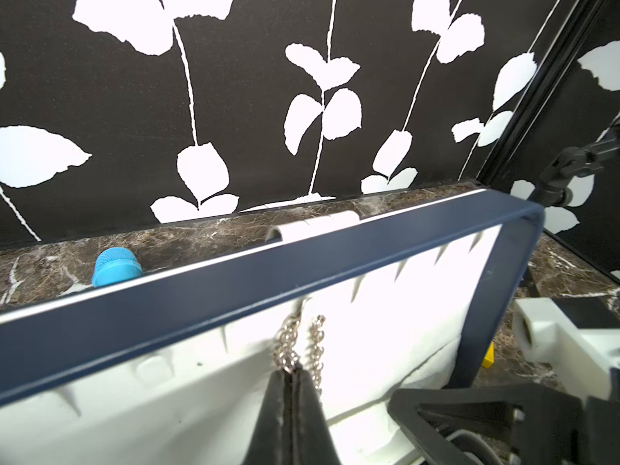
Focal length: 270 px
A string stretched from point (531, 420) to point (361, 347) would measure 8.1cm.
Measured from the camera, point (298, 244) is 10.1cm away.
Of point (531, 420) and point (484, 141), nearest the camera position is point (531, 420).
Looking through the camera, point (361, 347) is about 14.1cm away.
